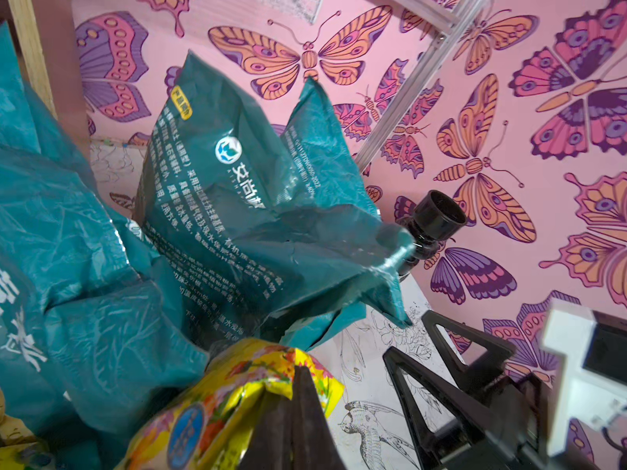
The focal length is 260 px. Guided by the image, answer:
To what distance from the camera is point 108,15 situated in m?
0.36

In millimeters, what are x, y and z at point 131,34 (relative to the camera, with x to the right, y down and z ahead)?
(-288, -299, 390)

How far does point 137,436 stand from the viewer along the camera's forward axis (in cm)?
8.7

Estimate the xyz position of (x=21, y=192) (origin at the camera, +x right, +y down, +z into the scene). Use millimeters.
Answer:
(-126, -17, 104)

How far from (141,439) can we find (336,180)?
7.26 inches

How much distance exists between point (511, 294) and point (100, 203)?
2.169 ft

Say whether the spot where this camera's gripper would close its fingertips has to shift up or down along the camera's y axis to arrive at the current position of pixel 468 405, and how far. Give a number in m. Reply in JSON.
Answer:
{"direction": "down", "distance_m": 0.059}

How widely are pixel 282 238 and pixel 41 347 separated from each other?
103 mm

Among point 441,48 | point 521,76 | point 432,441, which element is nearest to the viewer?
point 432,441

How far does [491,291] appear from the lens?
576 millimetres

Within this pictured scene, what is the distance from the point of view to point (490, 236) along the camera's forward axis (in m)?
0.57

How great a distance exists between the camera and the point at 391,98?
2.293ft

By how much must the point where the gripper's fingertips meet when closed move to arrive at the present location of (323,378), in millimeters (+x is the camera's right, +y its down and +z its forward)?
(11, 0, 2)

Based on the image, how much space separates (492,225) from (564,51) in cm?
29.5

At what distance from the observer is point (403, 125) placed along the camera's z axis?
2.418 feet

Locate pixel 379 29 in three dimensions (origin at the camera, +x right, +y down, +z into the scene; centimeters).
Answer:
(13.3, -39.7, 54.9)

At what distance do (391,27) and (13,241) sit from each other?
675 millimetres

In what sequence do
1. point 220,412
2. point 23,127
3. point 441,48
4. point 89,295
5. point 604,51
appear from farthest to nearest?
point 441,48 > point 604,51 > point 23,127 > point 89,295 > point 220,412

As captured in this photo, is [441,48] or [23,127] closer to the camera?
[23,127]

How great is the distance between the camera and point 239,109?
18.1 cm

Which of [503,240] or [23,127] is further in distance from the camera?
[503,240]

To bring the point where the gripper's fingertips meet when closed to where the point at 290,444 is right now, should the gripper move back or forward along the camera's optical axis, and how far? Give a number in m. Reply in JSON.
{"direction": "back", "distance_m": 0.033}

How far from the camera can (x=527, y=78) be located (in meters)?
0.52

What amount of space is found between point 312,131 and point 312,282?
15.7 cm

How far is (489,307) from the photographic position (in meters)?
0.58

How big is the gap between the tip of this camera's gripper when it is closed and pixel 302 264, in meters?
0.04

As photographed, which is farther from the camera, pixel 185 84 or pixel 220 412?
pixel 185 84
